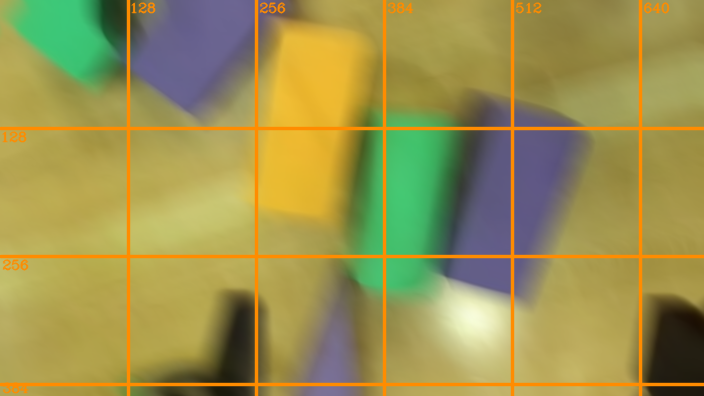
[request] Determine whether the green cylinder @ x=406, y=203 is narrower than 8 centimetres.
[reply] yes
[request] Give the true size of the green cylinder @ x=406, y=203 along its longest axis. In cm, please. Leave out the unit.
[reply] 7.5
